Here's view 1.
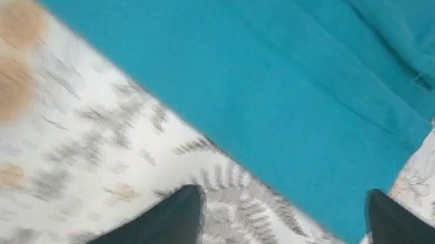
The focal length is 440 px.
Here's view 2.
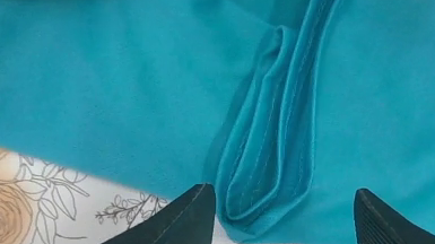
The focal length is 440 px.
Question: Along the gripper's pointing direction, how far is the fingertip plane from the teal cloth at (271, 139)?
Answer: Around 0.05 meters.

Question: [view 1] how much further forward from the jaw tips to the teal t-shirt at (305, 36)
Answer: Around 0.15 meters.

